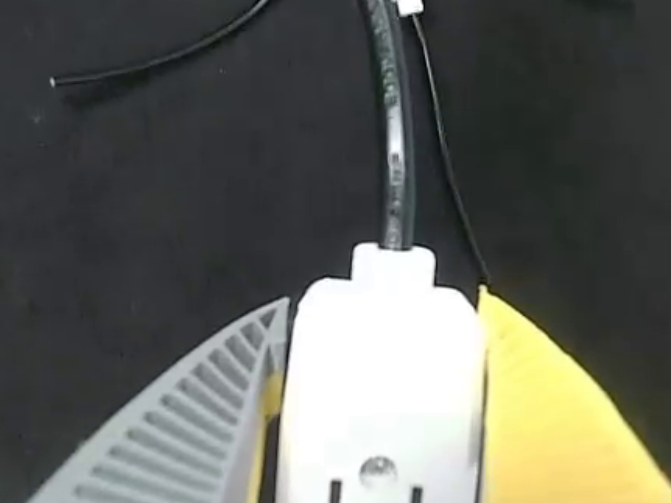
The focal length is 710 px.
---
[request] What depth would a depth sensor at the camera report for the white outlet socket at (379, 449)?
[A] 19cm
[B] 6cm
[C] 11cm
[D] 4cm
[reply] C
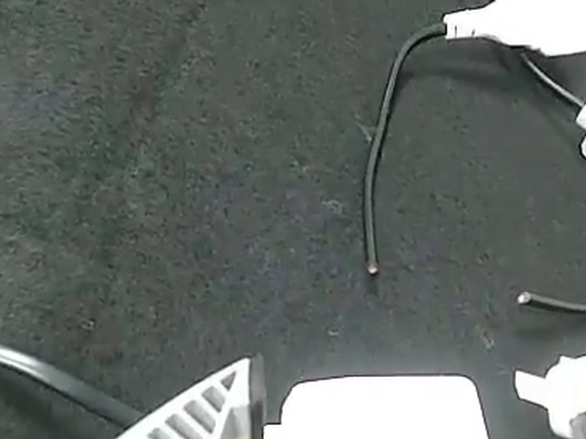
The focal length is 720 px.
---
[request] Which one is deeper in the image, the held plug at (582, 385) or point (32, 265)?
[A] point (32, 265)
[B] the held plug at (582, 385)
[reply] A
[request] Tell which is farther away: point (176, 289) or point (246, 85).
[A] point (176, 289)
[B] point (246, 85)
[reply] B
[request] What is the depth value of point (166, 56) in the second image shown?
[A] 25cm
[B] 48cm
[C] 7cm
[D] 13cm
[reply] A
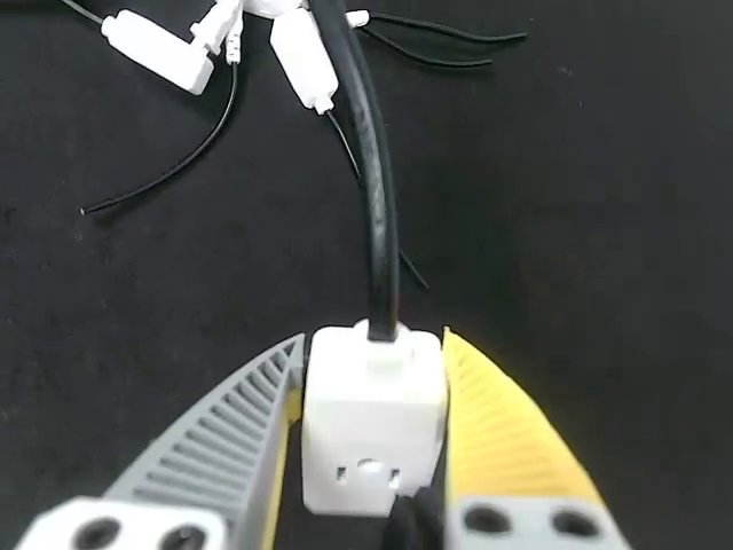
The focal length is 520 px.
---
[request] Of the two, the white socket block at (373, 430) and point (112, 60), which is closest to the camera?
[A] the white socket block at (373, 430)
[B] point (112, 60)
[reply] A
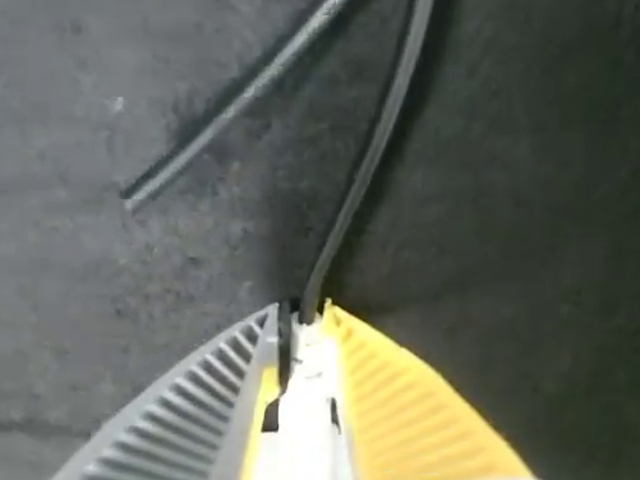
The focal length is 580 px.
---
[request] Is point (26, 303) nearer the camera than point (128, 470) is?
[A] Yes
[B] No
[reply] B
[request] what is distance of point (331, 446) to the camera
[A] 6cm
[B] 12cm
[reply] B
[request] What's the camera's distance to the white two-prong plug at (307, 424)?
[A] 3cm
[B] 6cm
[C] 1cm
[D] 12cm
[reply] D
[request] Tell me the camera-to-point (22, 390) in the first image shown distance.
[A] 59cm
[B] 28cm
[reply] B
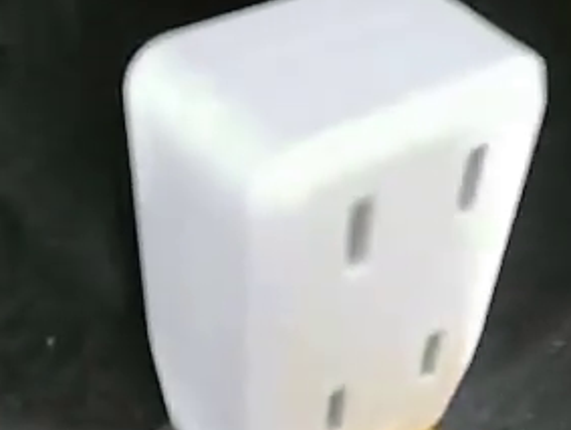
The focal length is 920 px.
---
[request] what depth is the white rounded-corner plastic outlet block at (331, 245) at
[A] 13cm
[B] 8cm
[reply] B
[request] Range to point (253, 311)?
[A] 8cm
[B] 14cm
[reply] A
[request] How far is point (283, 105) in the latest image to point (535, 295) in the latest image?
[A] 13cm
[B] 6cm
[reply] B
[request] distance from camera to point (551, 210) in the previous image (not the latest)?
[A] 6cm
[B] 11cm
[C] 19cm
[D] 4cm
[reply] B
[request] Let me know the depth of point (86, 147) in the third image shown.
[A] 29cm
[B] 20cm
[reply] A
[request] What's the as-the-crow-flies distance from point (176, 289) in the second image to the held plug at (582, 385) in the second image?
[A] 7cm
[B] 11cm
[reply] B
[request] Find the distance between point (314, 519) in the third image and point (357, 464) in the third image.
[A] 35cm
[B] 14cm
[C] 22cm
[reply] C
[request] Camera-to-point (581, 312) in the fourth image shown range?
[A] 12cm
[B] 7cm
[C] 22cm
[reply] A
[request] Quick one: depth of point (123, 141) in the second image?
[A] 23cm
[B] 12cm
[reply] A
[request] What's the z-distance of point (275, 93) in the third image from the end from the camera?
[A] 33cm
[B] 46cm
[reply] A
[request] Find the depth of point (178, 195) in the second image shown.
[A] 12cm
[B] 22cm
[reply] B
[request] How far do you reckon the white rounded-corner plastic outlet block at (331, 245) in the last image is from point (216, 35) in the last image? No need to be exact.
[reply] 2cm
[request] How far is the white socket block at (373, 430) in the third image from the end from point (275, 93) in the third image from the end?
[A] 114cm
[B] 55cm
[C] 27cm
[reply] C
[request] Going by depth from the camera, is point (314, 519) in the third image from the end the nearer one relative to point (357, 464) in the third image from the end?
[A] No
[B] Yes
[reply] A
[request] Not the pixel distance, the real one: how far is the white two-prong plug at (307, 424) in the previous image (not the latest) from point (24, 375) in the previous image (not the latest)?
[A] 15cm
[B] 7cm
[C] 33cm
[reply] B
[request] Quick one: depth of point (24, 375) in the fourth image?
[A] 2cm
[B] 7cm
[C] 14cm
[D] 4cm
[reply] C
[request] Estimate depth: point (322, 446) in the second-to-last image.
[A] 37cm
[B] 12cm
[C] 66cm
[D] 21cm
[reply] B
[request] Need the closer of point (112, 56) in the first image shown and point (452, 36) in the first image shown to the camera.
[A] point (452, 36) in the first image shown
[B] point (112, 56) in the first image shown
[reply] B
